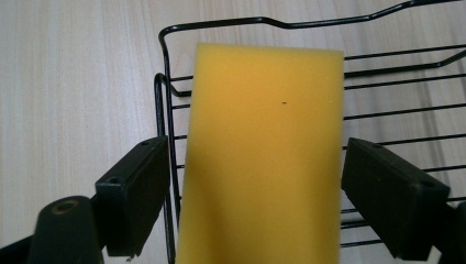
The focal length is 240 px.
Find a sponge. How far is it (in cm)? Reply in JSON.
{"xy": [264, 154], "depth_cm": 10.4}
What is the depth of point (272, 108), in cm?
10.7
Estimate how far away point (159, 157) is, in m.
0.074
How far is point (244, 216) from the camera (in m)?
0.101
